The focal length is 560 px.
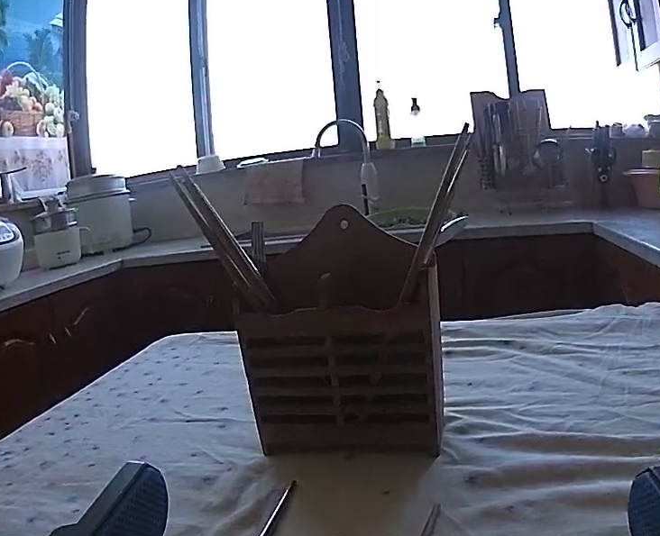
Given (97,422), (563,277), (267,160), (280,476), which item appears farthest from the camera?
(267,160)

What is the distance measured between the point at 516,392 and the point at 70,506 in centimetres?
38.8

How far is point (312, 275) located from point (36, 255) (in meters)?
1.65

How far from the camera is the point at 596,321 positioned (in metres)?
0.63

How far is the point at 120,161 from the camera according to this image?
2477 millimetres

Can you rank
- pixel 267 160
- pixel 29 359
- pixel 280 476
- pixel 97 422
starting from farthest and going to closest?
pixel 267 160, pixel 29 359, pixel 97 422, pixel 280 476

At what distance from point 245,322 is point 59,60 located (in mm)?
2520

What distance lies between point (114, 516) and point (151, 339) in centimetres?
173.1

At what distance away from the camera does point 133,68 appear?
239.2cm

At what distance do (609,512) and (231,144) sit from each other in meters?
2.27

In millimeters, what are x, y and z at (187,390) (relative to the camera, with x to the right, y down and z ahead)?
(-158, 132, 586)

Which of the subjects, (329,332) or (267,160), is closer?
(329,332)

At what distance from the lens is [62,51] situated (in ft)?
7.68

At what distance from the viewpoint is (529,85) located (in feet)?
6.58

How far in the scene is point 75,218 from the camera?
175.7 centimetres

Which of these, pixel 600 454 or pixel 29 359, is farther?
pixel 29 359

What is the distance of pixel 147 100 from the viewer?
2.40 meters

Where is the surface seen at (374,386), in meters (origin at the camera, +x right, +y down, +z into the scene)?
(0.031, 0.085, 0.391)

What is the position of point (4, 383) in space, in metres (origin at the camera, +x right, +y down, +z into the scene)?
(-0.805, 0.262, 1.170)

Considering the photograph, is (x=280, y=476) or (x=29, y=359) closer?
(x=280, y=476)

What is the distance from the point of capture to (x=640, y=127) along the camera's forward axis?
176.2 cm

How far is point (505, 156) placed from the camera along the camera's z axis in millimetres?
1704

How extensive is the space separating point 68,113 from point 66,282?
1.36 m
